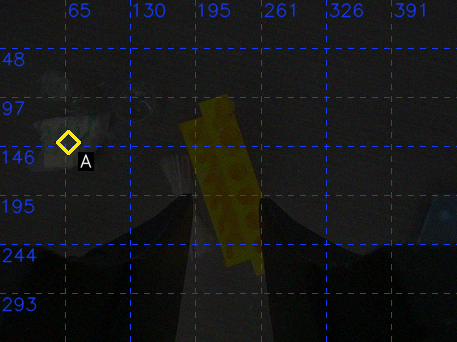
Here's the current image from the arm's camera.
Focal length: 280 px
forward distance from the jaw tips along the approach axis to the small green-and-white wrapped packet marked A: 20.6 centimeters.
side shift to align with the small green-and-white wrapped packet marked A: Left 23.1 centimeters.
